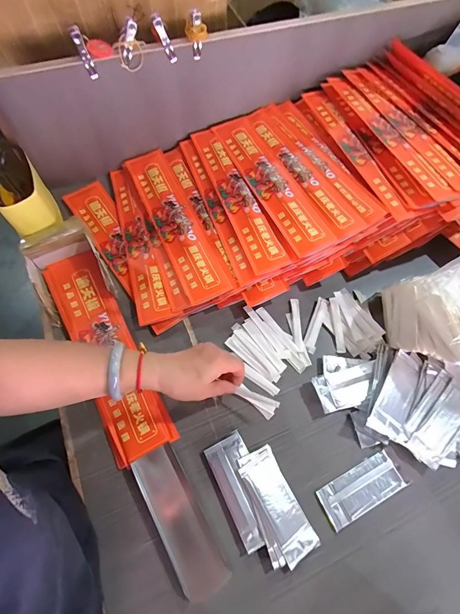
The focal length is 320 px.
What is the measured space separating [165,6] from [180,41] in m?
0.088

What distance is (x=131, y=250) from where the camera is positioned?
0.548 m

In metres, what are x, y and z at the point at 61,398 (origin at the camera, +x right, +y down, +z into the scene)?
(-0.187, 0.101, 0.354)

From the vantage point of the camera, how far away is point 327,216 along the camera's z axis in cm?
49.9

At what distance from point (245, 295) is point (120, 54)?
1.322 ft

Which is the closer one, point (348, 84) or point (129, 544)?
point (129, 544)

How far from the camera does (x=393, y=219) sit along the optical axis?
49.7 cm

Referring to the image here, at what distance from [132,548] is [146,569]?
2.8 cm

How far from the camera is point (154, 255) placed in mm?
539

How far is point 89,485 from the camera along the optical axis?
41.3cm

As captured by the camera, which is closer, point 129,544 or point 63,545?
point 63,545

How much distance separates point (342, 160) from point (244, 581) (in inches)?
24.87

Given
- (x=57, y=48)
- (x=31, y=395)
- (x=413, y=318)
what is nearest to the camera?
(x=31, y=395)

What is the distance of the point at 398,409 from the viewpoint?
17.02 inches

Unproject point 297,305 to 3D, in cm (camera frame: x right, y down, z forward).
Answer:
(11.2, -0.3, 52.3)

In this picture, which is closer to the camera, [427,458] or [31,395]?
[31,395]

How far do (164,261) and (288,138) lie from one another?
326 millimetres

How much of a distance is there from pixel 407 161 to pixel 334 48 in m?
0.260

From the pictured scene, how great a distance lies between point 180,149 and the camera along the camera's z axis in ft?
2.023

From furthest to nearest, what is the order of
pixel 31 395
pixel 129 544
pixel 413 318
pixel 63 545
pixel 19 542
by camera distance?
pixel 413 318 > pixel 129 544 > pixel 31 395 > pixel 63 545 > pixel 19 542

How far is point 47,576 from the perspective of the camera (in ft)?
0.799

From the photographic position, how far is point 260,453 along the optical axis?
424 mm

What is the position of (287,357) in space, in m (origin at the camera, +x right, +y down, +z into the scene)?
(0.089, 0.077, 0.482)
